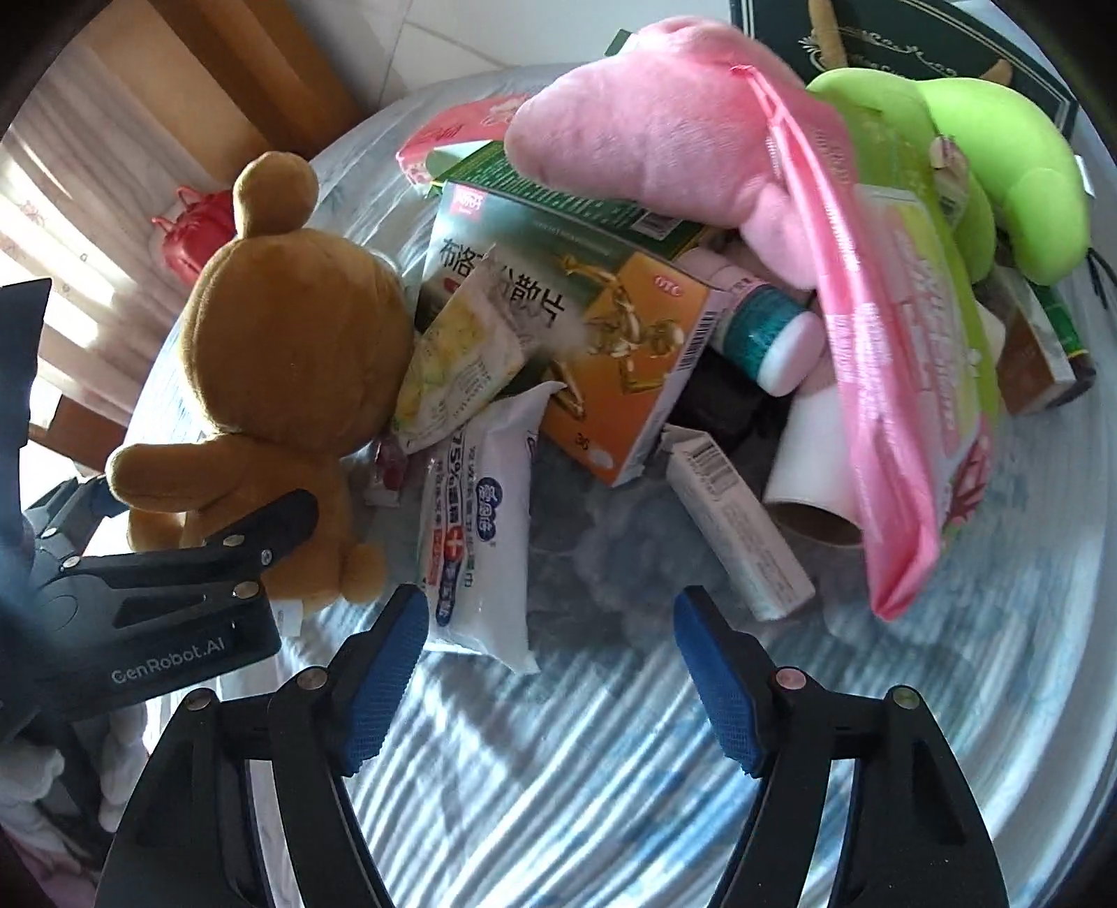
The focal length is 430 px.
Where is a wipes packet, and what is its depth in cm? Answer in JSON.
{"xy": [479, 474], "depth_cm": 14.7}
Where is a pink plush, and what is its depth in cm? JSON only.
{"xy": [657, 124], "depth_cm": 8.6}
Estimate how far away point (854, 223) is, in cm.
6.8
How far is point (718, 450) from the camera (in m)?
0.14
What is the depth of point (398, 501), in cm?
19.8
